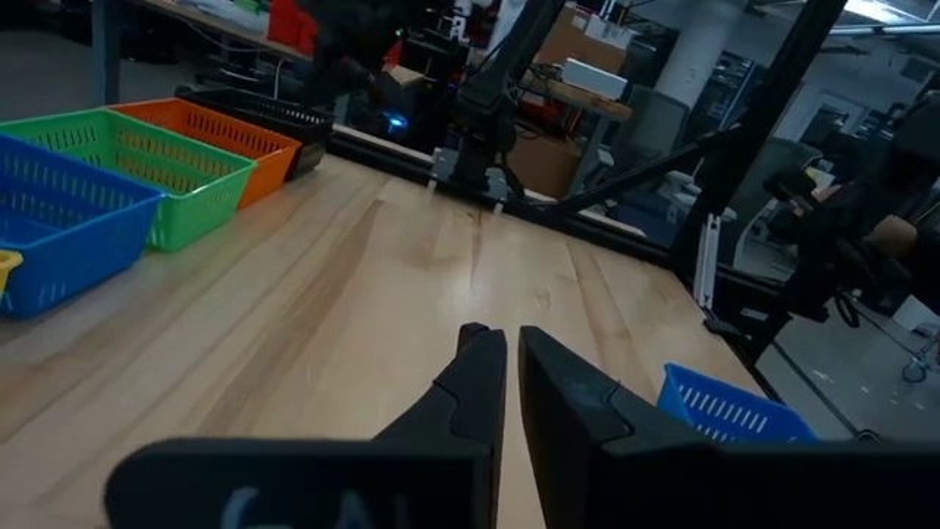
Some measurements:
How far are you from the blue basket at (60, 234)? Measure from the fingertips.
30.1 centimetres.
